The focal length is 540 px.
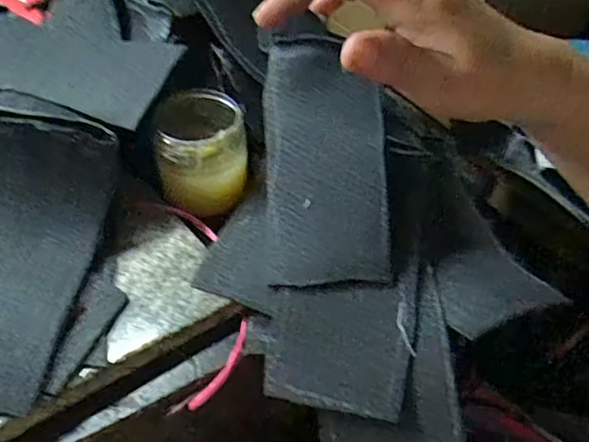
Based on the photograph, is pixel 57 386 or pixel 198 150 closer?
pixel 57 386

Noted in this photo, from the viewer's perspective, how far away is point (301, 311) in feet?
1.224

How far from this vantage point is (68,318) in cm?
33.6

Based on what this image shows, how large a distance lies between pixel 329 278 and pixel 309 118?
4.85 inches

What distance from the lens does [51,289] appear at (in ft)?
1.131

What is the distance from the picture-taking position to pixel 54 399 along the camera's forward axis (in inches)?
12.24

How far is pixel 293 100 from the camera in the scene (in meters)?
0.415

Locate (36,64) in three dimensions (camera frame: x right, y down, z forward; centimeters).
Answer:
(-21.8, -13.2, 43.8)

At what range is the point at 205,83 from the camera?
469 millimetres

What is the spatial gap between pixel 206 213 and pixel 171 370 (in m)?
0.137

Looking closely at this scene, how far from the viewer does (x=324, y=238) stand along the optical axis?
387 millimetres

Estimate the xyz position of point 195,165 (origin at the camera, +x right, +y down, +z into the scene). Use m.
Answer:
(-0.076, -0.043, 0.410)

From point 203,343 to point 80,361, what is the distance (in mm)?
80

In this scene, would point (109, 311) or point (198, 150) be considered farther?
point (198, 150)

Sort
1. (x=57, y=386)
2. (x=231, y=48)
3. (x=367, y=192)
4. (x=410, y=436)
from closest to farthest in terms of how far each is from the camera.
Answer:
(x=57, y=386) < (x=410, y=436) < (x=367, y=192) < (x=231, y=48)

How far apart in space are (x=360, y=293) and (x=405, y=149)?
0.113 m

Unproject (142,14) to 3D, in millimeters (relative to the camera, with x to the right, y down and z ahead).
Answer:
(-133, -180, 460)

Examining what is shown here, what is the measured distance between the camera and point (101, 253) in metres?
0.379

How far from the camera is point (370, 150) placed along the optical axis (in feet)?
1.321

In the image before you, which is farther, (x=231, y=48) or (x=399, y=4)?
(x=231, y=48)

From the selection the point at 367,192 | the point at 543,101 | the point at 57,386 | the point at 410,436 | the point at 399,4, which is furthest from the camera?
the point at 367,192

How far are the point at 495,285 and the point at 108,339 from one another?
270 millimetres

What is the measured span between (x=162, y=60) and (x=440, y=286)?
27.5cm
